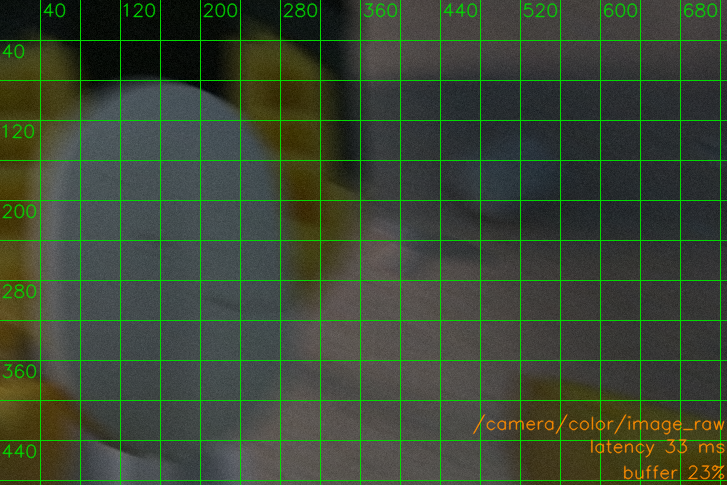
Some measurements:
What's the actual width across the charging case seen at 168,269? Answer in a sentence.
The width of the charging case seen at 168,269 is 0.034 m.

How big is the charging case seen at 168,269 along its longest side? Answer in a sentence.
The longest visible dimension of the charging case seen at 168,269 is 0.051 m.

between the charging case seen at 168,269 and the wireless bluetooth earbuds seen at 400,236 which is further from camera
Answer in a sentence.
Between the wireless bluetooth earbuds seen at 400,236 and the charging case seen at 168,269, the one that lies farther from the camera is the wireless bluetooth earbuds.

